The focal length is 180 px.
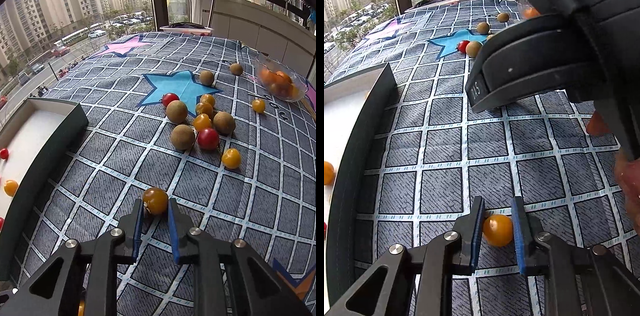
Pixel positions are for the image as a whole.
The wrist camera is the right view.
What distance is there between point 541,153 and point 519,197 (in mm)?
47

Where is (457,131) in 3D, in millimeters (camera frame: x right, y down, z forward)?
(-23, -24, 165)

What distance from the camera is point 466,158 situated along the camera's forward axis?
150mm

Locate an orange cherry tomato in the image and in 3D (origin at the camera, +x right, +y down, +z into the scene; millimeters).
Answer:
[497, 229], at (9, 44, 105)

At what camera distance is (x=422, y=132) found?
6.57 inches

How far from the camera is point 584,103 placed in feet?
0.583

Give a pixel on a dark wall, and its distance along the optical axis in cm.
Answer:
[359,142], 14.1 cm

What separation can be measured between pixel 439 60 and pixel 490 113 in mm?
140

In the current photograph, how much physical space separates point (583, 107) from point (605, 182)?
92 mm

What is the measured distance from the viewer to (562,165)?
13.9 cm

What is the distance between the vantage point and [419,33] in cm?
31.1

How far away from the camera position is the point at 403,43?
0.301 meters

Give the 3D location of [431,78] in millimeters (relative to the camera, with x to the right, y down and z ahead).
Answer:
(-68, -102, 212)

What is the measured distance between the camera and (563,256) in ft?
0.201

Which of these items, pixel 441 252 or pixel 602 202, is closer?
pixel 441 252

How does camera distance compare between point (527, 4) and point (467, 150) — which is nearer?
point (467, 150)

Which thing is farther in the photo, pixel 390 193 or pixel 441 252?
pixel 390 193

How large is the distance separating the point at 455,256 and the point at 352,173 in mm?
120

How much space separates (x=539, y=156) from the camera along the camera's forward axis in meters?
0.145
